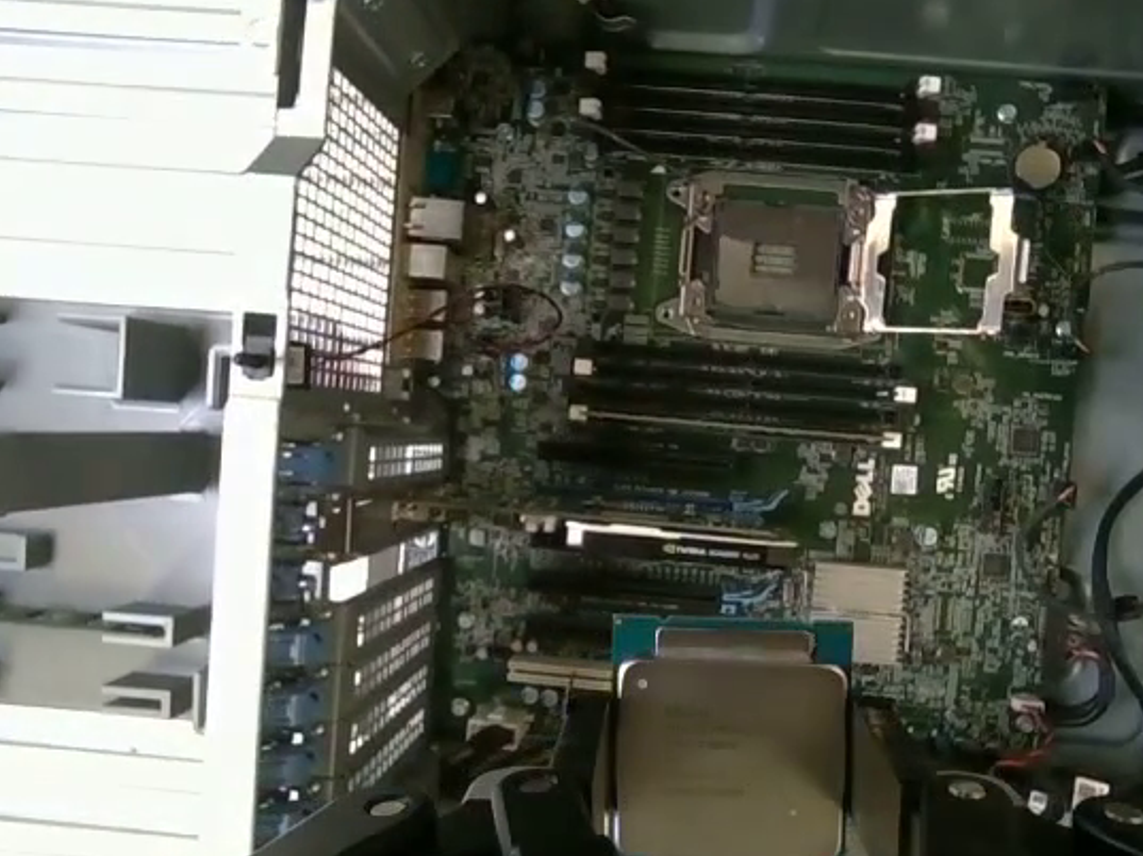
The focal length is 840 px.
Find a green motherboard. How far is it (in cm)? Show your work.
Location: (671, 450)
Endpoints: (451, 399), (1074, 402)
Apparent size = sqrt((1074 - 451)**2 + (402 - 399)**2) = 623 px
Real size ~ 28.7 cm
Depth = focal length * real size / apparent size = 840 * 28.7 / 623 = 38.7 cm
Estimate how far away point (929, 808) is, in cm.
10.5
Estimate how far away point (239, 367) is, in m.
0.244
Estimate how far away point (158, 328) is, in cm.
39.8
